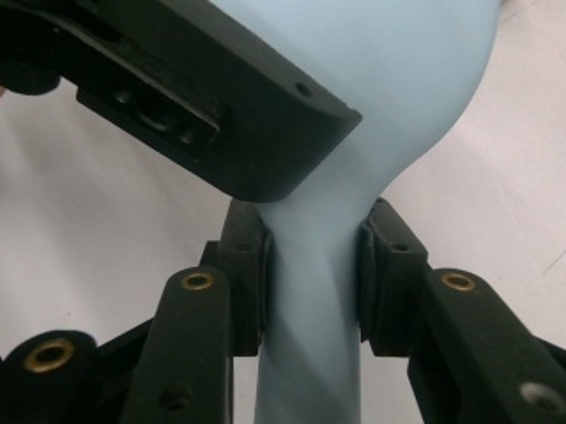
The range from the camera to the surface at (333, 251) is 3.4 inches.
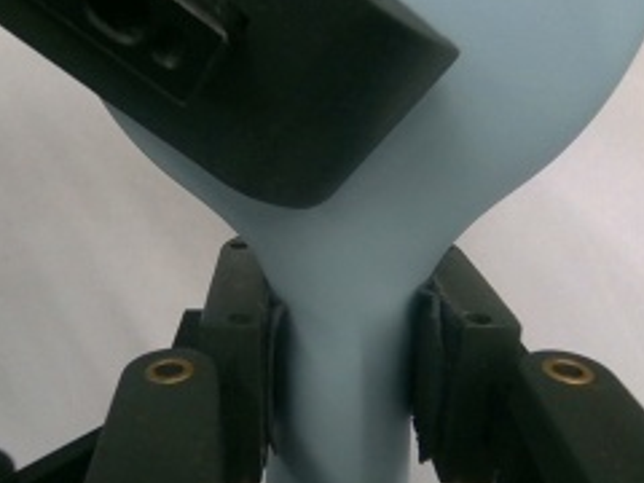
The range from the camera to the surface at (175, 266) is 7.4 inches.
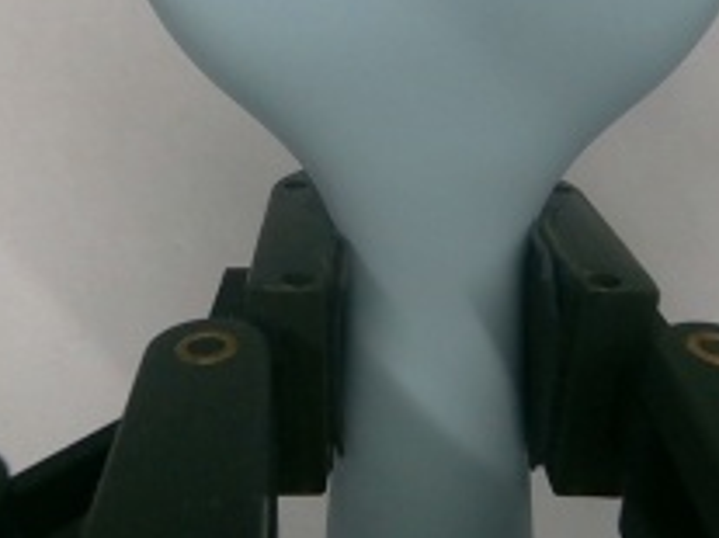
The range from the camera to the surface at (175, 227) is 6.8 inches.
